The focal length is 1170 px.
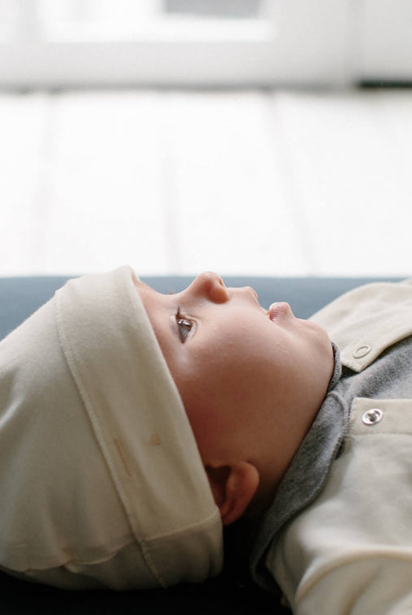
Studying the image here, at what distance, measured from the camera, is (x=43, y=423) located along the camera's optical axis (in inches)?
33.6

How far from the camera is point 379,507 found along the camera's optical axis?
87 cm

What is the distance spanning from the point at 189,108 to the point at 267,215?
1.81ft

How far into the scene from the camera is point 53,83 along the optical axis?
261 centimetres

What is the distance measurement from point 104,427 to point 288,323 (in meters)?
0.20

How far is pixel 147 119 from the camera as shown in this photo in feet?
8.00

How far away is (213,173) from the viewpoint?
2.19 m

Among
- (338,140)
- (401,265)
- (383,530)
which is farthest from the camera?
(338,140)

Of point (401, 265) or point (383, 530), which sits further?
point (401, 265)

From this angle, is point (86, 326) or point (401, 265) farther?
point (401, 265)

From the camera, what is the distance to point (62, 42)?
8.44 feet

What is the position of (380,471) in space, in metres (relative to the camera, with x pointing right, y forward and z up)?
(0.13, 0.89, -0.13)

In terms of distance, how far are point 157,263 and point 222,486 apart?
3.14 feet

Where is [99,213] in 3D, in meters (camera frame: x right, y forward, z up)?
(-0.18, 2.03, 0.16)

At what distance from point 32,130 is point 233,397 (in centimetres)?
160

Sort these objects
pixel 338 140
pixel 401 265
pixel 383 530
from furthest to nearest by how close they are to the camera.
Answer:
pixel 338 140, pixel 401 265, pixel 383 530

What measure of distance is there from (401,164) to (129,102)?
25.1 inches

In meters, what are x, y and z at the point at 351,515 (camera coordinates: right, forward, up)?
(0.11, 0.88, -0.16)

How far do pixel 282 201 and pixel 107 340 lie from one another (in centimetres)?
124

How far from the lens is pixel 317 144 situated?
2314mm

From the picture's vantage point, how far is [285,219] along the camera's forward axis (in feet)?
6.60

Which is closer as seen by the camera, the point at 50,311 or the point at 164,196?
the point at 50,311

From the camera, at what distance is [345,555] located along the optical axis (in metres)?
0.82
